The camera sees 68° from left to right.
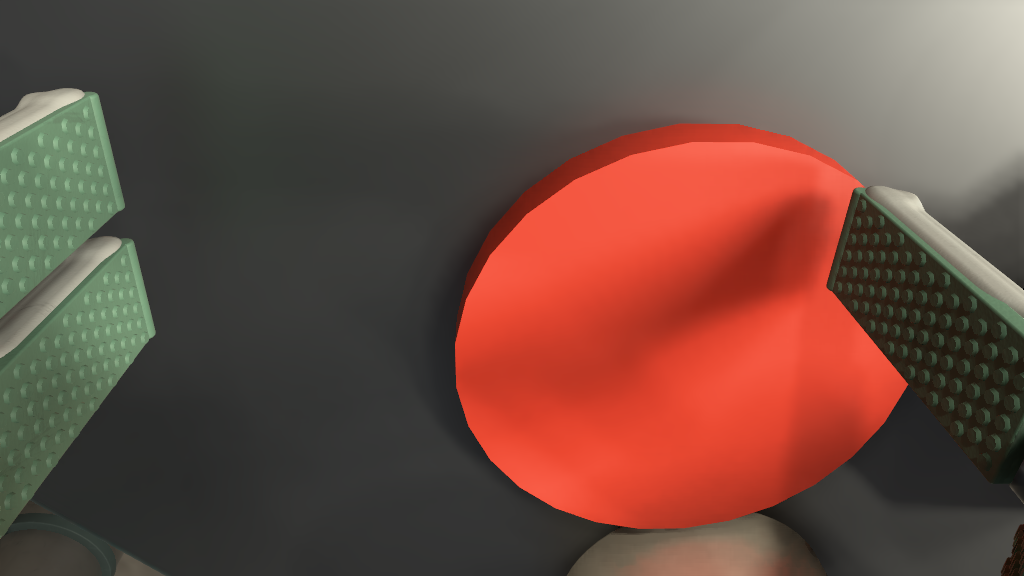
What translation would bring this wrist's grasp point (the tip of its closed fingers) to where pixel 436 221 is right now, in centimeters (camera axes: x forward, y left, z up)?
(2.6, 1.5, 0.4)

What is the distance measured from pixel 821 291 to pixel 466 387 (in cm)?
9.9

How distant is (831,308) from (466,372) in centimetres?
10.0

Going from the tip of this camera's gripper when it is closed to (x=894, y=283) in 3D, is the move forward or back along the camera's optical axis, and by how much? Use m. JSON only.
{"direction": "back", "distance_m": 0.020}

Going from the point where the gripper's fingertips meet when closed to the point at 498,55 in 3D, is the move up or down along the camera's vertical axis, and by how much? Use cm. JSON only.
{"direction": "up", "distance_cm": 4.2}

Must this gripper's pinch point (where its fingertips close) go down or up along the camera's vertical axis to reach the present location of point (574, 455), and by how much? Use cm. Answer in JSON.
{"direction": "down", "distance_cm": 6.4}

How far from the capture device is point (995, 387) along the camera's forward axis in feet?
0.41

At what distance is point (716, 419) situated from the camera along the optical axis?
22.0cm

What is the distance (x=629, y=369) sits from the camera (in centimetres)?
21.0

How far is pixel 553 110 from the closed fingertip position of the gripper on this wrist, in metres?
0.04

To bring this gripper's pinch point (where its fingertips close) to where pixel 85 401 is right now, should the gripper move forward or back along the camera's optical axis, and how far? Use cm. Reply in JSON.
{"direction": "back", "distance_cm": 1.9}

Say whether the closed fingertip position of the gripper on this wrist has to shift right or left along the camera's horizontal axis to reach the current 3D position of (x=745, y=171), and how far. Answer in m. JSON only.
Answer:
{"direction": "right", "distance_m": 0.061}

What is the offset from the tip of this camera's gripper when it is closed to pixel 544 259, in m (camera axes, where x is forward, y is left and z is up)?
(0.017, -0.013, -0.006)

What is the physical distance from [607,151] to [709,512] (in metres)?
0.12

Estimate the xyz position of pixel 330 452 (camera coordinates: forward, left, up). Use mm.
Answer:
(241, 58, -53)

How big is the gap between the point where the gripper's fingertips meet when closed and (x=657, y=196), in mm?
43

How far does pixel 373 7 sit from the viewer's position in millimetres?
174

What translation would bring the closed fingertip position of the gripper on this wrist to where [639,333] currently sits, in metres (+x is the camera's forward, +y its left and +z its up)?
(0.029, -0.040, -0.026)

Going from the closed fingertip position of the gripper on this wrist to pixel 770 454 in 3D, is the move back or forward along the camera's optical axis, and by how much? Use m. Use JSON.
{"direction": "forward", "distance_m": 0.052}

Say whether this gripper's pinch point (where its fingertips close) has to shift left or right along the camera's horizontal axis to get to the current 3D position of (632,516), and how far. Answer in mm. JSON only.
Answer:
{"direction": "right", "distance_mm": 43}
